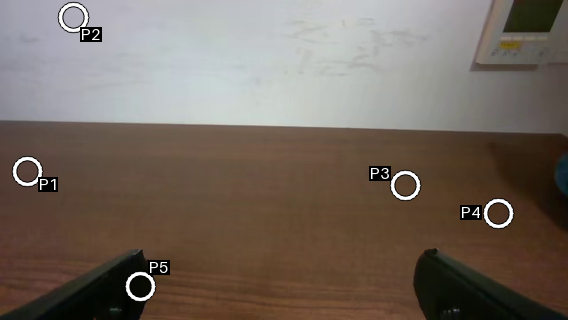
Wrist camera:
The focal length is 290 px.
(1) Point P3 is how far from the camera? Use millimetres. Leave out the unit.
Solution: 431
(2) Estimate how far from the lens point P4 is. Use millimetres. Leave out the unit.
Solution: 375
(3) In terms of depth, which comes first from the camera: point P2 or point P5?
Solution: point P5
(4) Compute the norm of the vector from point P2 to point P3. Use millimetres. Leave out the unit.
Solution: 670
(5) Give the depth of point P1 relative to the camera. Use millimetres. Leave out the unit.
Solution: 464
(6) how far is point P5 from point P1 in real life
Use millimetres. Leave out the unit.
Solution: 524
